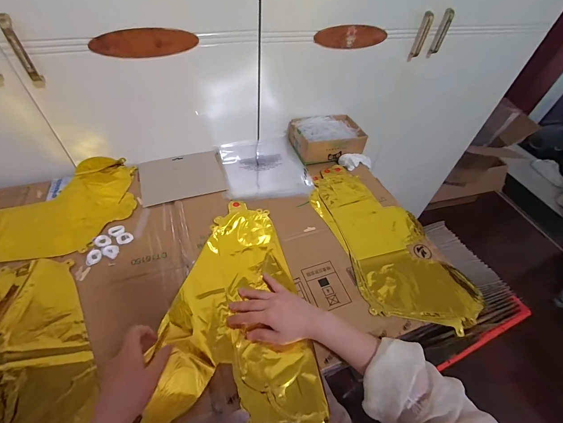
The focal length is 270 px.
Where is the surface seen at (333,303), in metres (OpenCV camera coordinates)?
(0.095, 0.170, 0.505)

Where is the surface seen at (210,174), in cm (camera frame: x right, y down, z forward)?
(-18.3, -9.4, 70.1)

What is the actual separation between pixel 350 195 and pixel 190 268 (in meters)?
0.41

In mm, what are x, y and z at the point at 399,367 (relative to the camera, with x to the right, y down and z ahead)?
(163, 215, 379)

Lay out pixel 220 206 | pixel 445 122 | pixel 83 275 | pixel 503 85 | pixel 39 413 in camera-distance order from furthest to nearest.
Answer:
pixel 445 122 → pixel 503 85 → pixel 220 206 → pixel 83 275 → pixel 39 413

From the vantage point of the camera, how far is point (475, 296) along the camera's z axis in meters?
0.54

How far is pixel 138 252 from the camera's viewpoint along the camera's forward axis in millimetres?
537

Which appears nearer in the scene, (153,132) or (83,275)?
(83,275)

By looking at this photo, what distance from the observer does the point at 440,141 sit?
4.422 ft

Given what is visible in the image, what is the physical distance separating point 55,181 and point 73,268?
0.28 metres

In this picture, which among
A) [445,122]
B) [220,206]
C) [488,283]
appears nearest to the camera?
[220,206]

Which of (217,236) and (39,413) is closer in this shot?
(39,413)

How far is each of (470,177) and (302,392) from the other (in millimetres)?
1822

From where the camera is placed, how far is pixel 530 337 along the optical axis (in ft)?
5.21

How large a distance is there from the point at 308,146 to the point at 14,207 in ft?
2.21

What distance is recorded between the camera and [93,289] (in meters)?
0.48

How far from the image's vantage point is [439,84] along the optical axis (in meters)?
1.19

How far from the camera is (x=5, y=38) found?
45.4 cm

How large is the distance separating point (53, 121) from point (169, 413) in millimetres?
611

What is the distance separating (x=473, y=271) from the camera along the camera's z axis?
2.984ft

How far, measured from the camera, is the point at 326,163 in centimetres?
76.1

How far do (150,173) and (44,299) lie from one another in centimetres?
34.0

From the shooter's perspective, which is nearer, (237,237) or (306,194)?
(237,237)
